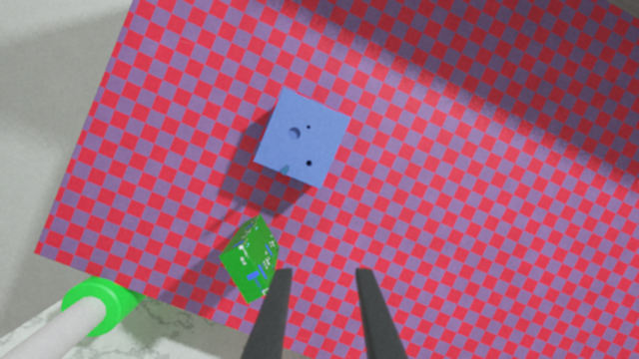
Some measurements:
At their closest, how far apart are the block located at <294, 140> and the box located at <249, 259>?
8.2 centimetres.
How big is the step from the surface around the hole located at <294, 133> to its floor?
0.6 centimetres.
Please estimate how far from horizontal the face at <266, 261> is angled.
90 deg.
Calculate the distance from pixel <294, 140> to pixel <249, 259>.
16.4 centimetres.
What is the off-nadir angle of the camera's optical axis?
7 deg.
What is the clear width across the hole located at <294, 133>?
1.7 centimetres.
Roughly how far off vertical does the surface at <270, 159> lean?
90 deg.
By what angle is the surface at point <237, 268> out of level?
0 deg.
